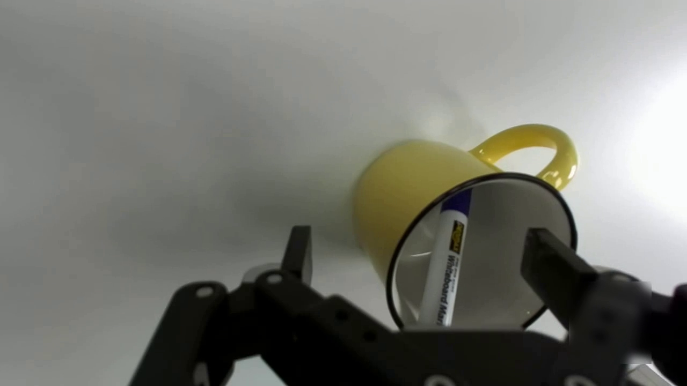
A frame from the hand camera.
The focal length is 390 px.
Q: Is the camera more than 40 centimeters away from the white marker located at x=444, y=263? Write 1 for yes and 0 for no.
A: 0
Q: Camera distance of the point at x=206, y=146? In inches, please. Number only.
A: 8.6
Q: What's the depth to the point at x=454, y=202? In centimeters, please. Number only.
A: 20.6
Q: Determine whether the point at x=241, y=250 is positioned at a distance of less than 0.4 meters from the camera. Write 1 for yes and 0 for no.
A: 1
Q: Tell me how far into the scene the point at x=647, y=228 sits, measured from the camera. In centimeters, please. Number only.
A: 33.0
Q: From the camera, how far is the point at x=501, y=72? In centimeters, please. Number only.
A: 24.4
